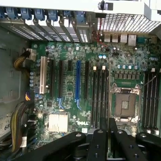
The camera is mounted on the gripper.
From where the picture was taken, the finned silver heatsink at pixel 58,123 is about 32 centimeters away.
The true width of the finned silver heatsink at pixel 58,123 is 5 centimeters.
